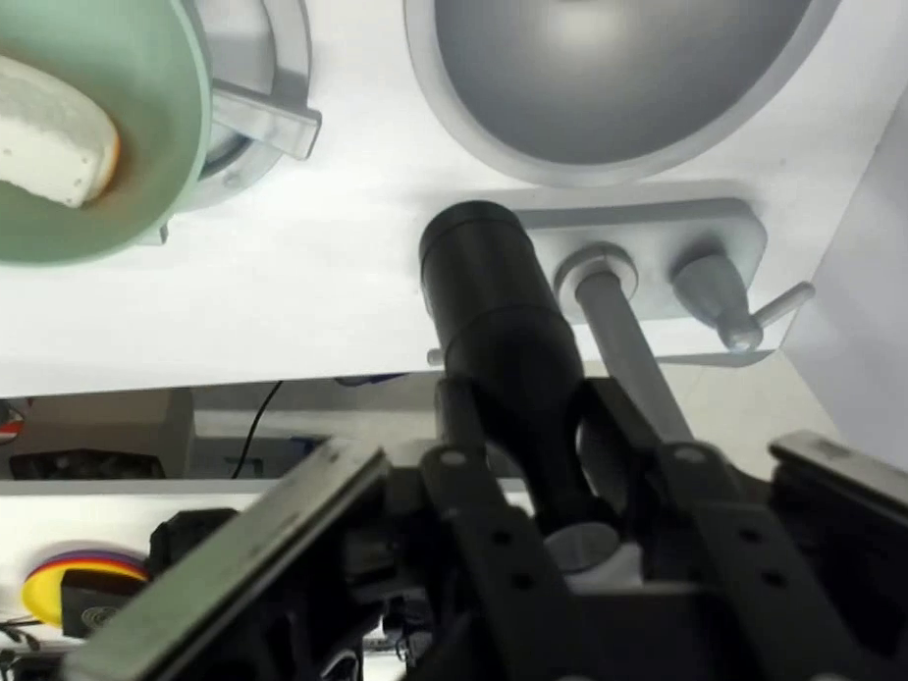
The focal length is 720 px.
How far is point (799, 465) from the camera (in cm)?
12.5
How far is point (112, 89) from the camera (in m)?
0.243
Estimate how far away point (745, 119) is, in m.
0.293
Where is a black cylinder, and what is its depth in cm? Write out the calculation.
Location: (503, 330)
Edge pixels: (469, 386), (573, 338)
Size in pixels = sqrt((573 - 469)^2 + (386 - 338)^2) = 115 px
True size: about 2.8 cm
Distance = focal length * true size / size in pixels = 720 * 2.8 / 115 = 17.5 cm
